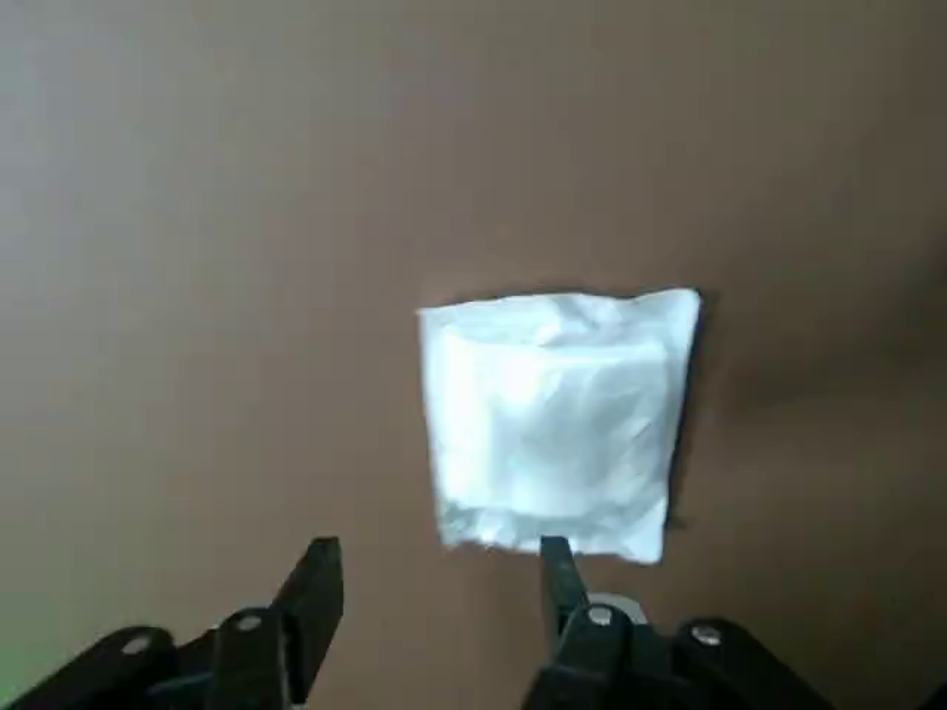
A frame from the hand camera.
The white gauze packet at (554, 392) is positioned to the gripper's right.
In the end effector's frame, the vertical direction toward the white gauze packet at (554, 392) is up.
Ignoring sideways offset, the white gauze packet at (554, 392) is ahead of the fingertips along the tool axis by 0.038 m.
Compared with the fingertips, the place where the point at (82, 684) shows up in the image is lower.
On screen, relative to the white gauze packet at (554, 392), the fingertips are lower.
